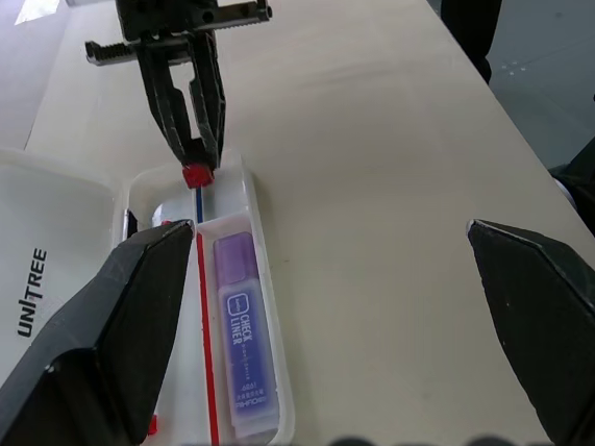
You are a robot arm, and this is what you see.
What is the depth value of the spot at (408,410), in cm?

19.5 cm

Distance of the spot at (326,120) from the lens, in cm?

31.2 cm

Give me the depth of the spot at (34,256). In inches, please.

9.2 in

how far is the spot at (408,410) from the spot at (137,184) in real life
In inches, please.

8.9 in

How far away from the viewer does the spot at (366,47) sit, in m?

0.354 m

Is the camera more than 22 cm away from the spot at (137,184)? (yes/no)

Yes

